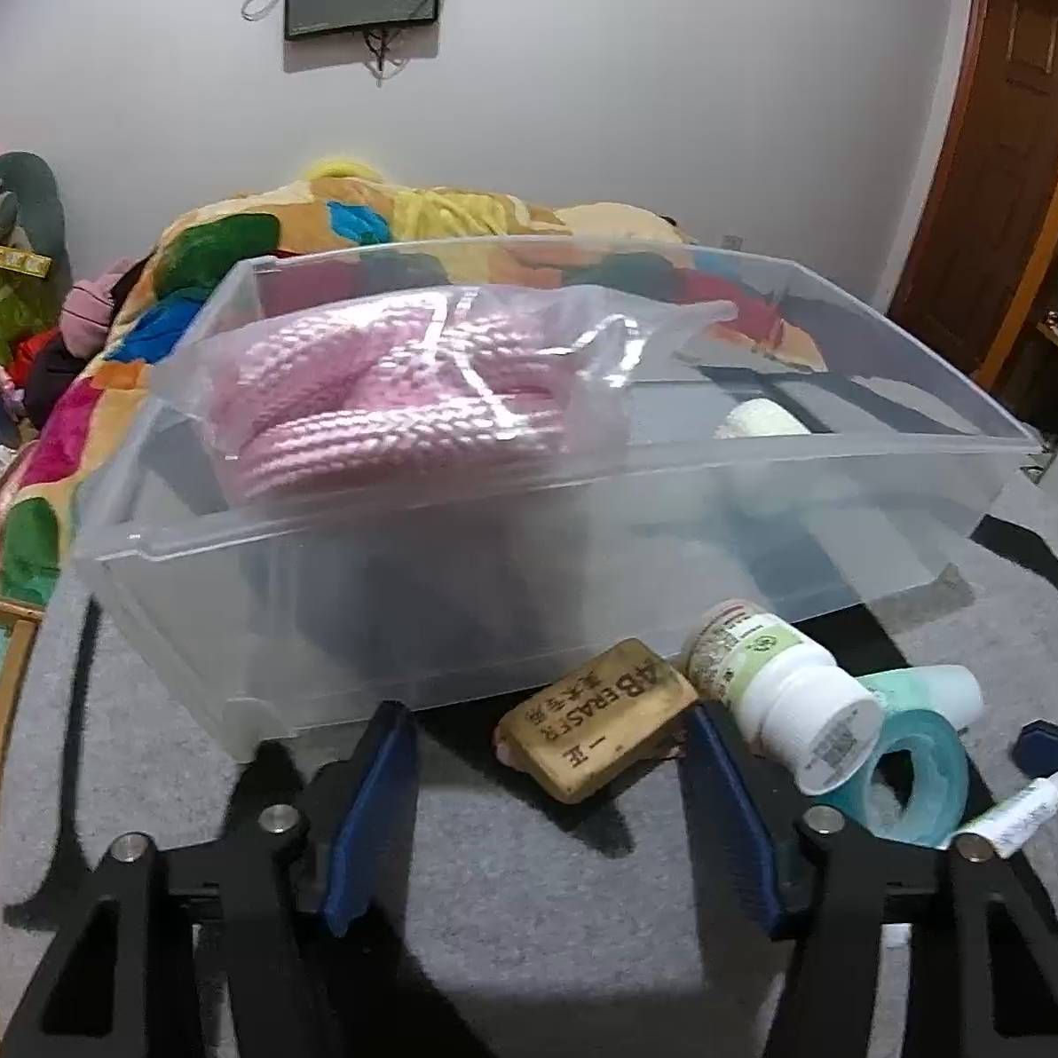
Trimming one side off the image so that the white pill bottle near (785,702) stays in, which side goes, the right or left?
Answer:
left
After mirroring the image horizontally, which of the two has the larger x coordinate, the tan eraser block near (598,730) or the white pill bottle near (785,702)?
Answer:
the tan eraser block
